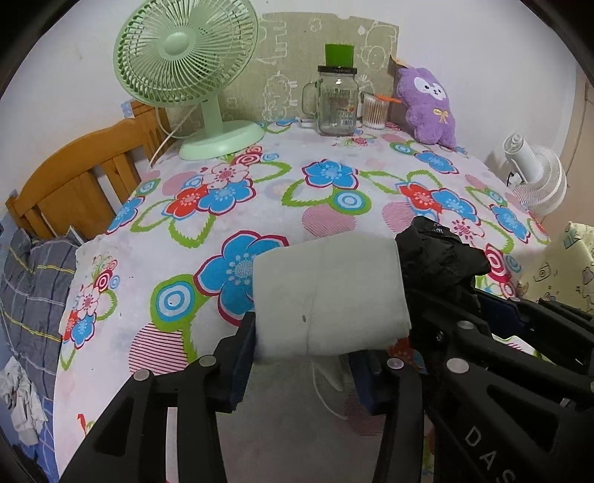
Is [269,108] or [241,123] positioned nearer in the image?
[241,123]

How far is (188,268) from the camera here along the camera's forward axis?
19.2cm

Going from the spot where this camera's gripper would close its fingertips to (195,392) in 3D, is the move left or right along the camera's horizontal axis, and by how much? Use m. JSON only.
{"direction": "left", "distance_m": 0.033}

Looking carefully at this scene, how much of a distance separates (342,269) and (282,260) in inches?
1.38

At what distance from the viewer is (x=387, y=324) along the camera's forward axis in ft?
0.266

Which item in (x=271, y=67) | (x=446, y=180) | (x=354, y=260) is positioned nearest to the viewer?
(x=354, y=260)

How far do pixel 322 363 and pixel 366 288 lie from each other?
48 millimetres

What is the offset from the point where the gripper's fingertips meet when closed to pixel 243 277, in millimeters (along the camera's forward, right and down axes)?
(55, -46, -20)

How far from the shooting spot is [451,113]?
36.1 centimetres

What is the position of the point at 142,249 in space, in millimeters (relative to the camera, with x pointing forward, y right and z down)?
(212, -176, -12)

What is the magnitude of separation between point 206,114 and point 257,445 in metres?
0.471

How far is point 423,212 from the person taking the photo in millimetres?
236

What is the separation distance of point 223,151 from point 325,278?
13.73 inches

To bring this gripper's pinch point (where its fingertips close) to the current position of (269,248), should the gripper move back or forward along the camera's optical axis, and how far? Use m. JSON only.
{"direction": "forward", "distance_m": 0.074}

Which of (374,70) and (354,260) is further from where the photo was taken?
(374,70)

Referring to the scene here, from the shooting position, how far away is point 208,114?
0.337 meters

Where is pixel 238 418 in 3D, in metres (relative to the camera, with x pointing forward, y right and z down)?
(0.114, -0.038, 0.099)

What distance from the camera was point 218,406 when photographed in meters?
0.062

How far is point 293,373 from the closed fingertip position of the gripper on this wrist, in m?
0.039

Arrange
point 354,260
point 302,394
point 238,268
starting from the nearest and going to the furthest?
point 354,260 → point 302,394 → point 238,268

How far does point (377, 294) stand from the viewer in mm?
86

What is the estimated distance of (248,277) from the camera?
185mm

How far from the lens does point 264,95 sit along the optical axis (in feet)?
1.391

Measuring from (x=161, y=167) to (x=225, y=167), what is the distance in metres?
0.156

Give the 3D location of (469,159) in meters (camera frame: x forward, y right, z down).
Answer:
(0.366, 0.375, -0.221)

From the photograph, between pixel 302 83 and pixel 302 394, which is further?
pixel 302 83

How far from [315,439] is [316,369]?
48 mm
